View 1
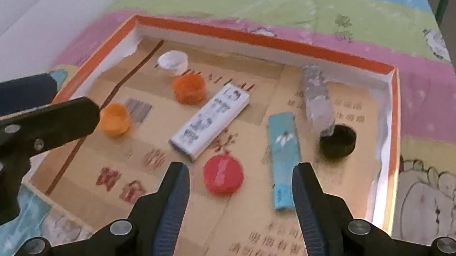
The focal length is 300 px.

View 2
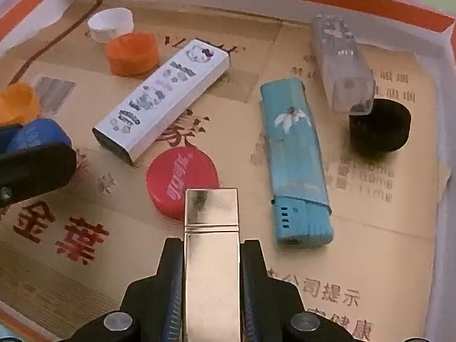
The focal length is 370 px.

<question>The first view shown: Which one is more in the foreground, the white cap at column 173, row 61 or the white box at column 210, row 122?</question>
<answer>Looks like the white box.</answer>
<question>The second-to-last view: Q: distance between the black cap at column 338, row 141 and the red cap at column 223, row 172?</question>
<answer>Approximately 0.093 m.</answer>
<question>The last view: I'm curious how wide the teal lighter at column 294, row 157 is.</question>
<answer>Close to 0.022 m.</answer>
